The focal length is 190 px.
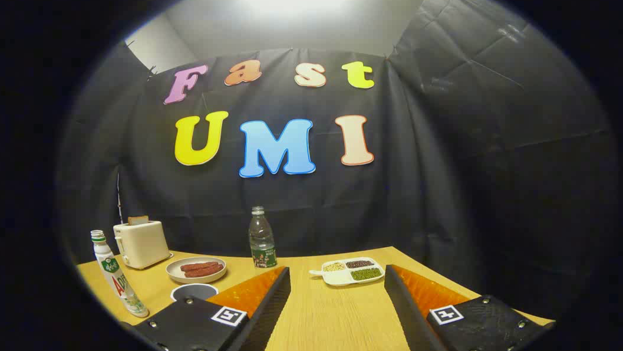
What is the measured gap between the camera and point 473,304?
0.148ft

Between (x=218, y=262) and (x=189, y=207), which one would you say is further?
(x=189, y=207)

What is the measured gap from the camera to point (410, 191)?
75.6cm

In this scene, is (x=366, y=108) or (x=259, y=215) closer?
(x=259, y=215)

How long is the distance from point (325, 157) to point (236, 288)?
780mm

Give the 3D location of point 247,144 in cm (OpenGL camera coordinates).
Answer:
(-29.6, 16.3, -84.4)

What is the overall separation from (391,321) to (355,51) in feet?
4.543

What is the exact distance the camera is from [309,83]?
91.5 cm

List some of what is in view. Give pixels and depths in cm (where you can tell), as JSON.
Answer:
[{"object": "table", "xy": [323, 333], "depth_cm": 18.8}, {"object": "white bottle", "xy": [116, 276]}, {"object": "cream toaster", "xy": [141, 243]}, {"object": "white divided tray", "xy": [347, 271], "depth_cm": 39.8}, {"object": "clear bottle", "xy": [261, 238]}, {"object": "round dark cup", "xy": [193, 291]}]

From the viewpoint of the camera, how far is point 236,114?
871mm

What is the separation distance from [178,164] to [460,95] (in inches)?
50.72

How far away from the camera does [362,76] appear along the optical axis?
0.914m

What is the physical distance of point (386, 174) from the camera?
828 mm

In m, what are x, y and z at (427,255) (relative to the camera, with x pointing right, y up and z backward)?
(0.494, -0.393, -0.662)

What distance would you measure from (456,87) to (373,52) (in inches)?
26.46

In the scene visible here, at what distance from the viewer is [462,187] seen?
1.891 ft

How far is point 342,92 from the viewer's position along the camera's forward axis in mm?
907
